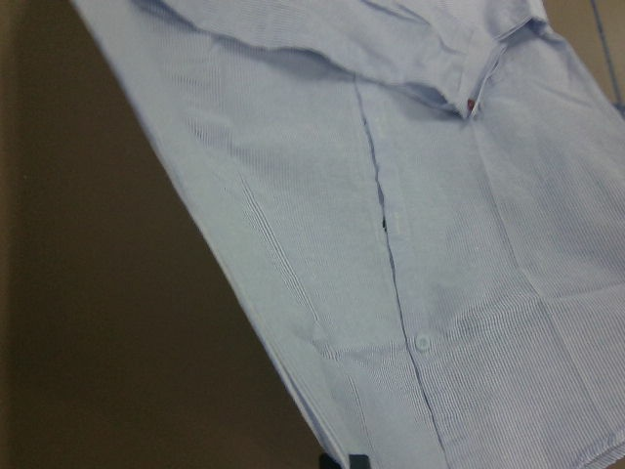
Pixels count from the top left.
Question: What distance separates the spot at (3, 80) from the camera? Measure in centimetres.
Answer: 35.8 centimeters

